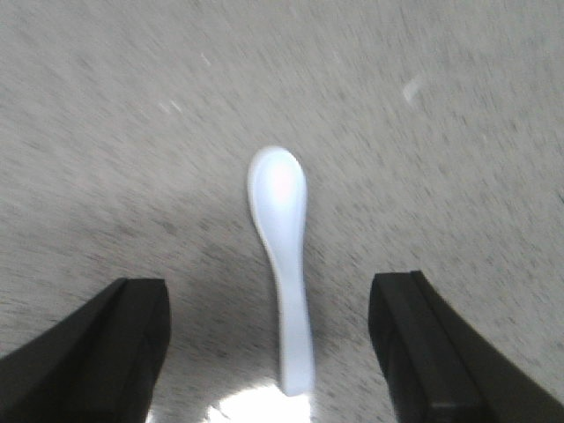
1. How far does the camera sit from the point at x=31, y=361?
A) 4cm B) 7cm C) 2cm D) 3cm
B)
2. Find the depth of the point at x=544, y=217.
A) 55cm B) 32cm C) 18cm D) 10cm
B)
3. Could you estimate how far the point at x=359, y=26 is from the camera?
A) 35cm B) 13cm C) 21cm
A)
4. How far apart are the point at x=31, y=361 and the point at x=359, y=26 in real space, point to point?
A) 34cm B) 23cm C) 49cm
A)
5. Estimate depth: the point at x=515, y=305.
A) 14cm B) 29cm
B)
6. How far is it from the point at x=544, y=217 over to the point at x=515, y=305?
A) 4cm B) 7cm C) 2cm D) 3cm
B)
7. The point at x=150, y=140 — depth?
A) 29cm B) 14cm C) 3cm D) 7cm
A)
